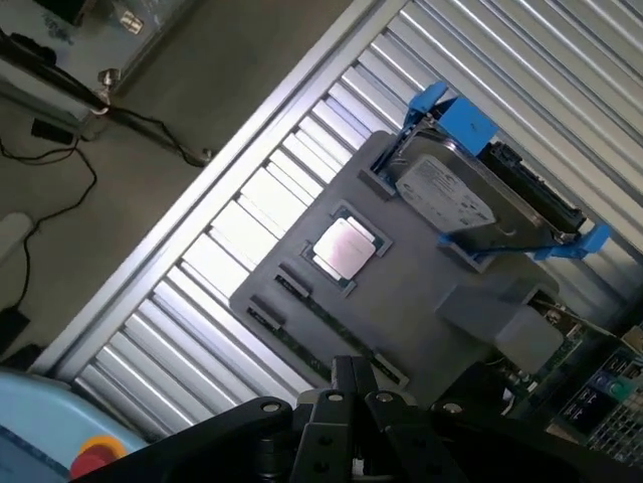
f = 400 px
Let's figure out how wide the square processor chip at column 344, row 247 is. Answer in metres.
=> 0.043
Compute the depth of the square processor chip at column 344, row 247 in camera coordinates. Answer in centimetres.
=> 33.3
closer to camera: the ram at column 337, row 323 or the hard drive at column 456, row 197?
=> hard drive
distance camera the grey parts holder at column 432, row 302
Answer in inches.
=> 13.6
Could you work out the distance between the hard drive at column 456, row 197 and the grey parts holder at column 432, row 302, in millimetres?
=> 126
